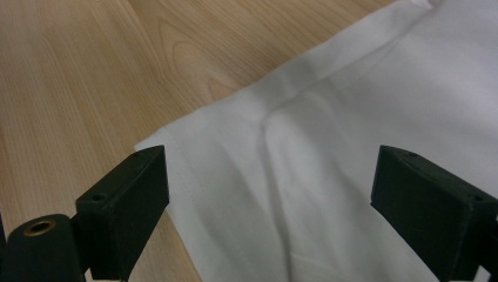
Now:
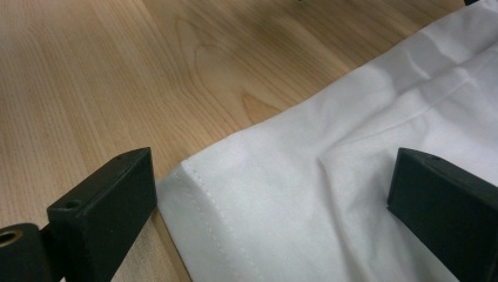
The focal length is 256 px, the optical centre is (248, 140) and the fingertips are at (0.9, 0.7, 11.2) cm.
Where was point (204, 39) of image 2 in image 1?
[181, 36]
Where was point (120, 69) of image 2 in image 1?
[114, 64]
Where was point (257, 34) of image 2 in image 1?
[223, 31]
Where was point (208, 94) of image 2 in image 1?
[182, 80]
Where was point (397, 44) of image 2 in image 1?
[335, 34]
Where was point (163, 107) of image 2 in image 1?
[148, 92]
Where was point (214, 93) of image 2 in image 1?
[186, 79]
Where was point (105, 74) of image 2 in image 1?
[103, 68]
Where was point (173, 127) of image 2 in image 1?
[155, 107]
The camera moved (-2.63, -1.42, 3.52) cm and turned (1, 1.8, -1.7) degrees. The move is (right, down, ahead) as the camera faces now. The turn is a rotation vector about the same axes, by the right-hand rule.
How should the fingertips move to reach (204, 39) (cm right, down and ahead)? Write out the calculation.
In image 1: (181, 36)
Lens distortion: small
With the camera's turn undone = (181, 36) rotated by (-1, -1.8, 1.7) degrees = (176, 38)
Parallax in x = 176 - 204 = -28 px
Pixels from centre = 176 - 248 = -72 px
Depth = (focal length × move right - pixels from centre × move ahead) / parallax = (256 × (-2.63) - (-72) × 3.52) / (-28) = (-673.28 - (-253.44)) / (-28) = -419.84 / (-28) = 15.0 cm
Right of the camera = (x - centre x) × depth / focal length = (204 - 248) × 15.0 / 256 = -2.6 cm
Down from the camera = (y - centre y) × depth / focal length = (39 - 140) × 15.0 / 256 = -5.9 cm
From the fingertips = (right, down, depth) - fingertips = (-2.6, -5.9, 15.0) - (0.9, 0.7, 11.2) = (-3.5, -6.6, 3.8) cm
Is that point where the fingertips would close? no
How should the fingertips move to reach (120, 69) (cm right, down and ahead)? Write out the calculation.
In image 1: (114, 64)
Lens distortion: small
With the camera's turn undone = (114, 64) rotated by (-1, -1.8, 1.7) degrees = (107, 63)
Parallax in x = 107 - 120 = -13 px
Pixels from centre = 107 - 248 = -141 px
Depth = (focal length × move right - pixels from centre × move ahead) / parallax = (256 × (-2.63) - (-141) × 3.52) / (-13) = (-673.28 - (-496.32)) / (-13) = -176.96 / (-13) = 13.6 cm
Right of the camera = (x - centre x) × depth / focal length = (120 - 248) × 13.6 / 256 = -6.8 cm
Down from the camera = (y - centre y) × depth / focal length = (69 - 140) × 13.6 / 256 = -3.8 cm
From the fingertips = (right, down, depth) - fingertips = (-6.8, -3.8, 13.6) - (0.9, 0.7, 11.2) = (-7.7, -4.5, 2.4) cm
Is that point where the fingertips would close? no
